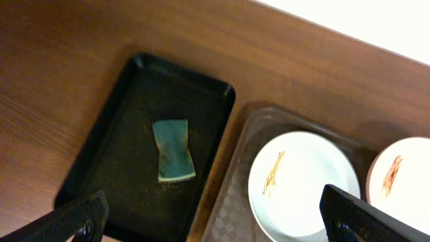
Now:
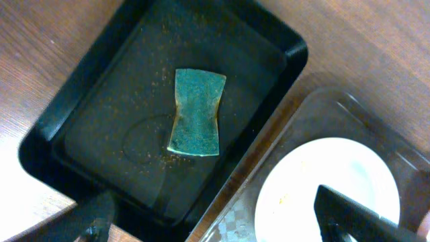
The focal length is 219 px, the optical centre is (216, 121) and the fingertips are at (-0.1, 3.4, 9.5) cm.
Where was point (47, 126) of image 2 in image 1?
[69, 186]
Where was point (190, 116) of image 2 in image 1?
[169, 152]
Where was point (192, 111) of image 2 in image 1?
[169, 148]
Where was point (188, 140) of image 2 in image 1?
[170, 168]
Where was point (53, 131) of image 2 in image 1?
[74, 189]
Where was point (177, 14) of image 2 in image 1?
[147, 89]
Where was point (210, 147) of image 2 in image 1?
[187, 169]
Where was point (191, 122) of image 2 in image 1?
[170, 155]
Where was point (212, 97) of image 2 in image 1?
[180, 135]
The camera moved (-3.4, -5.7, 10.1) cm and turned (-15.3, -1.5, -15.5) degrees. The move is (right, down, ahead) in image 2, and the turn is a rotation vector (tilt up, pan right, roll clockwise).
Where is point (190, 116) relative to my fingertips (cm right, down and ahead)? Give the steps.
Match in image 1: (169, 152)
Lens distortion: small
With the camera's turn undone = (169, 152) rotated by (15.3, 1.5, 15.5) degrees = (176, 81)
Shift in y = 81 − 116 = -35 px
Pixels from centre = 81 − 121 = -40 px
Depth = (focal length × move down − pixels from centre × move ahead) ÷ shift = (219 × (-5.7) − (-40) × 10.1) ÷ (-35) = (-1248.3 − (-404)) ÷ (-35) = -844.3 ÷ (-35) = 24.1 cm
Right of the camera = (x − centre x) × depth ÷ focal length = (190 − 216) × 24.1 ÷ 219 = -2.9 cm
Down from the camera = (y − centre y) × depth ÷ focal length = (116 − 121) × 24.1 ÷ 219 = -0.6 cm
From the fingertips = (right, down, depth) − fingertips = (-2.9, -0.6, 24.1) − (-0.1, 3.4, 9.5) = (-2.8, -4.0, 14.6) cm
If I closed now, would that point be between the fingertips? no
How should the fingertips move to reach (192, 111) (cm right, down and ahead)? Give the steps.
Match in image 1: (169, 148)
Lens distortion: small
With the camera's turn undone = (169, 148) rotated by (15.3, 1.5, 15.5) degrees = (177, 77)
Shift in y = 77 − 111 = -34 px
Pixels from centre = 77 − 121 = -44 px
Depth = (focal length × move down − pixels from centre × move ahead) ÷ shift = (219 × (-5.7) − (-44) × 10.1) ÷ (-34) = (-1248.3 − (-444.4)) ÷ (-34) = -803.9 ÷ (-34) = 23.6 cm
Right of the camera = (x − centre x) × depth ÷ focal length = (192 − 216) × 23.6 ÷ 219 = -2.6 cm
Down from the camera = (y − centre y) × depth ÷ focal length = (111 − 121) × 23.6 ÷ 219 = -1.1 cm
From the fingertips = (right, down, depth) − fingertips = (-2.6, -1.1, 23.6) − (-0.1, 3.4, 9.5) = (-2.5, -4.5, 14.1) cm
If I closed now, would that point be between the fingertips? no
